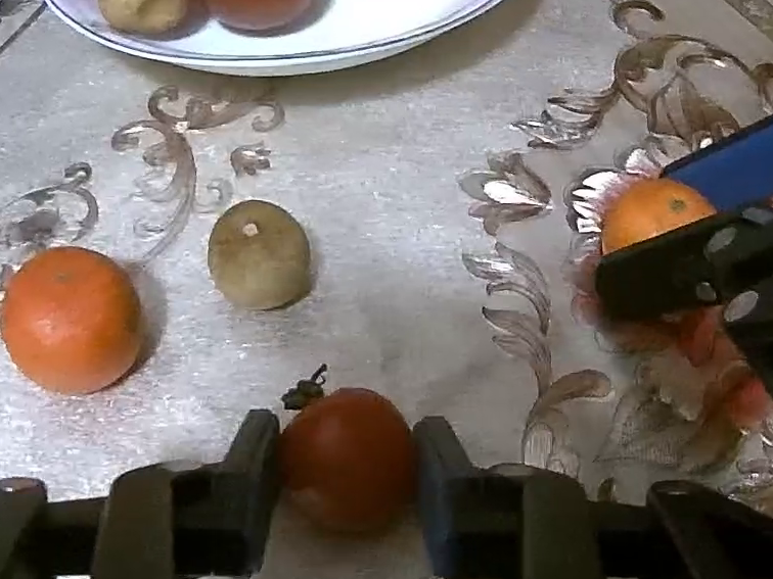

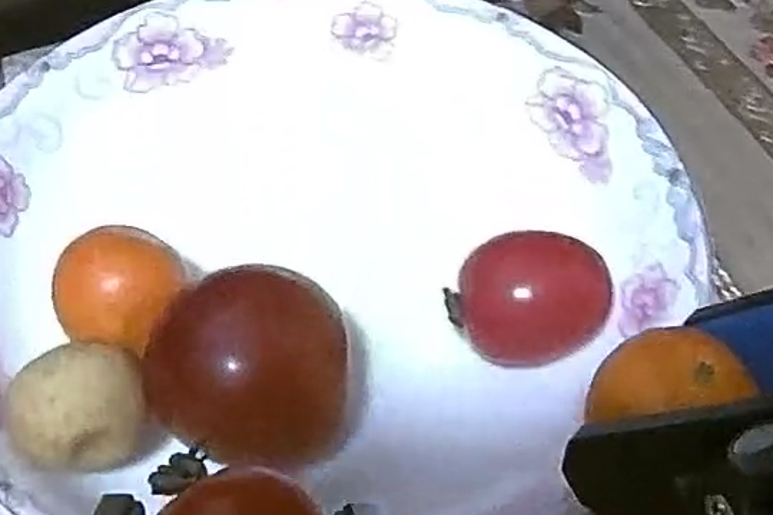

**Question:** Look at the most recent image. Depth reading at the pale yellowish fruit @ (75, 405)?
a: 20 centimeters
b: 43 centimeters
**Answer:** a: 20 centimeters

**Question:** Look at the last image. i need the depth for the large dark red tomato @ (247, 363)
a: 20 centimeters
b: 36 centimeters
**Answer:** a: 20 centimeters

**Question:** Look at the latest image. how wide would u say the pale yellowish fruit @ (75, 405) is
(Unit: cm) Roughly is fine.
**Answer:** 3 centimeters.

